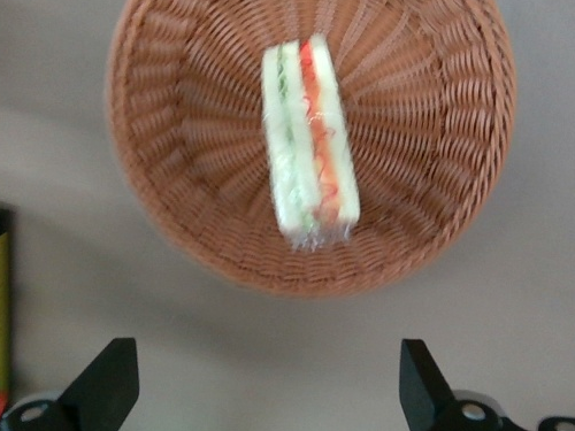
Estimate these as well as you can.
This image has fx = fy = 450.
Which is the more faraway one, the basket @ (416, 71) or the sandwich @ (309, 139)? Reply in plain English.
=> Ranking the basket @ (416, 71) and the sandwich @ (309, 139) by depth, the farther comes out as the basket.
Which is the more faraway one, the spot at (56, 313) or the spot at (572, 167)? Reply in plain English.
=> Ranking the spot at (56, 313) and the spot at (572, 167) by depth, the farther comes out as the spot at (56, 313).
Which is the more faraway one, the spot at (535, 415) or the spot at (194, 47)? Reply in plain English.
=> Ranking the spot at (535, 415) and the spot at (194, 47) by depth, the farther comes out as the spot at (535, 415).
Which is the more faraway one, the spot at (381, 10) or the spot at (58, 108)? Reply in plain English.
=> Ranking the spot at (381, 10) and the spot at (58, 108) by depth, the farther comes out as the spot at (58, 108).
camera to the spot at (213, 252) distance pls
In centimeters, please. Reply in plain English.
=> Measured from the camera, the spot at (213, 252) is 37.5 centimeters away.
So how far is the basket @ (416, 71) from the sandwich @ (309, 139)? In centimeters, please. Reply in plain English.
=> The sandwich @ (309, 139) lies at a distance from the basket @ (416, 71) of about 11.8 centimeters.
